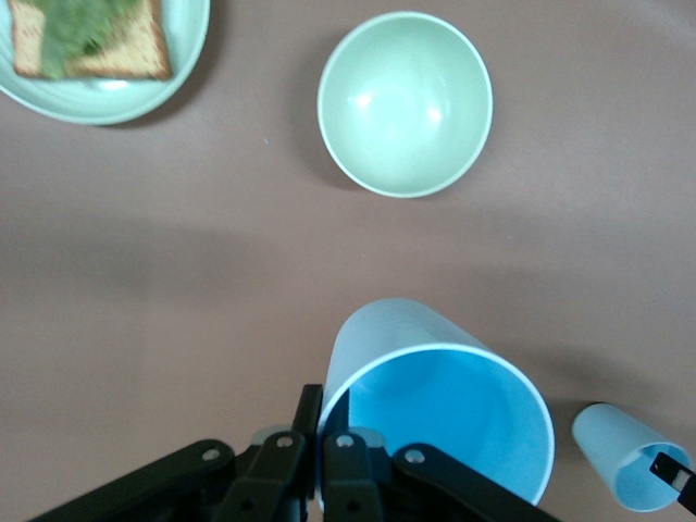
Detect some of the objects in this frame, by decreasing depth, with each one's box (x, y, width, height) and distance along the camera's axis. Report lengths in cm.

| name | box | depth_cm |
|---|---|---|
| mint green bowl | [318, 12, 175, 186] | 36.0 |
| mint green plate | [0, 0, 210, 125] | 34.6 |
| bread slice | [8, 0, 165, 80] | 32.5 |
| green lettuce leaf | [22, 0, 119, 79] | 30.5 |

